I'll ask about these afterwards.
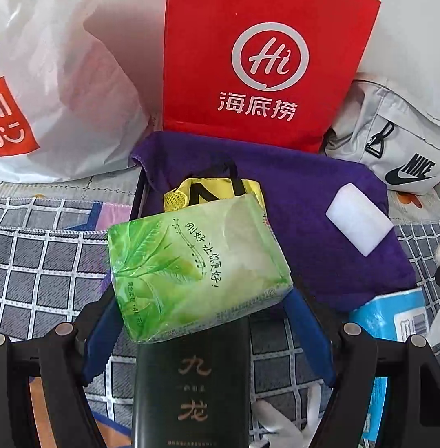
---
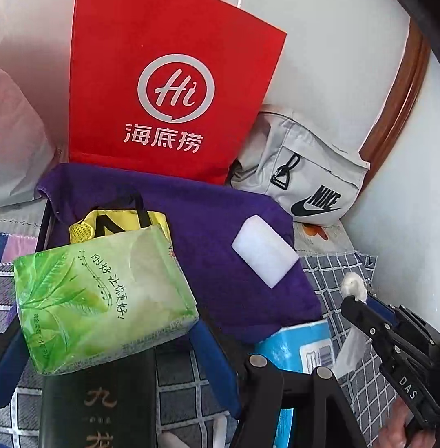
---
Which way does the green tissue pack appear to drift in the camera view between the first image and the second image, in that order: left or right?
Left
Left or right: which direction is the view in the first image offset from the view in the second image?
Left
